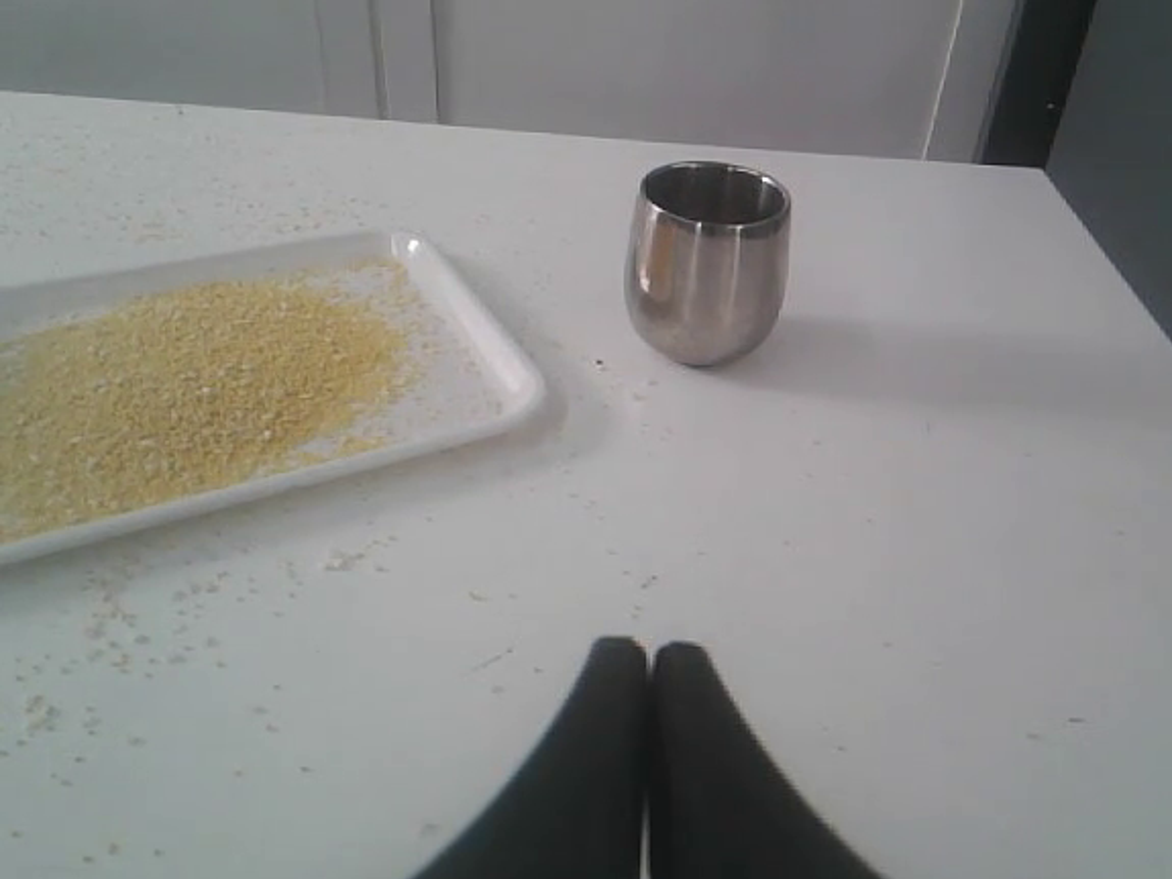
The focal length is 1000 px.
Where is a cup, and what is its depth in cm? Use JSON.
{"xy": [708, 235], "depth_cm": 41.9}
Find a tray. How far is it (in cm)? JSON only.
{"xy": [473, 388], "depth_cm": 44.7}
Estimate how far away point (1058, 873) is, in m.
0.275
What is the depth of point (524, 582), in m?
0.354
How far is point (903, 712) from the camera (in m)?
0.316
